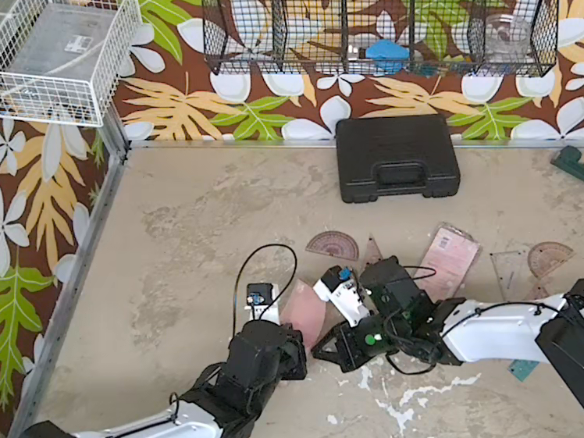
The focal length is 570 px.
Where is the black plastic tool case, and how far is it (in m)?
(376, 154), 1.171 m
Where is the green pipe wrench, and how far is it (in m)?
(567, 158), 1.195 m
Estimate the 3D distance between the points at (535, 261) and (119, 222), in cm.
79.6
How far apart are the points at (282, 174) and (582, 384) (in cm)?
78.6
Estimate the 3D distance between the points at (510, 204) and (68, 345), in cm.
84.2
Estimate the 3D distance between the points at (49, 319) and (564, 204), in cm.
98.8
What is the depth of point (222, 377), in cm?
69.7
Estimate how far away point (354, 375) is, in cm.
91.3
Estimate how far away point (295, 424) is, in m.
0.869
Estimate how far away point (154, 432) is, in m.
0.552
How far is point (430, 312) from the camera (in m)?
0.763
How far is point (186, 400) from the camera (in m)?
0.649
